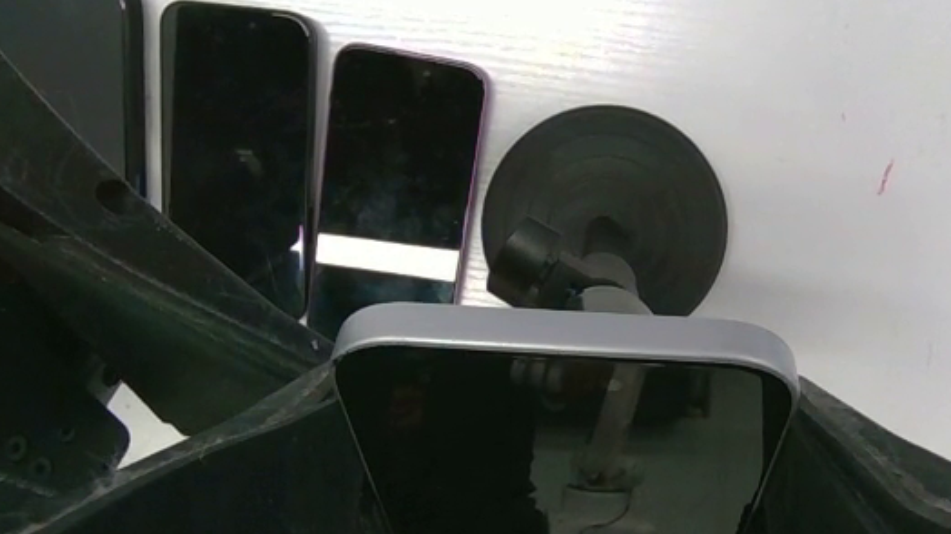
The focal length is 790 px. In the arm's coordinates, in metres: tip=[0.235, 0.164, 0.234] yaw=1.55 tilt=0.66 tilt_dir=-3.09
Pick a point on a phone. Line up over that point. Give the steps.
Phone: pixel (238, 51)
Where the gripper would land: (563, 376)
Offset right in the picture ≈ -0.163 m
Offset up in the picture ≈ 0.074 m
Picture right, in the arm's axes = (cos(yaw), sin(yaw)) = (cos(1.55), sin(1.55)) = (0.021, 1.000)
Picture up, in the arm's axes = (-sin(yaw), cos(yaw)) = (-1.000, 0.021)
Move = offset right × picture right + offset up × picture up = -0.163 × (0.021, 1.000) + 0.074 × (-1.000, 0.021) = (-0.077, -0.161) m
Target = tip + move = (0.235, 0.164) + (-0.077, -0.161) = (0.158, 0.003) m
Distance to move = √((-0.077)² + (-0.161)²) = 0.178 m
Lined up already (within 0.02 m)? 0.178 ≥ 0.02, so no
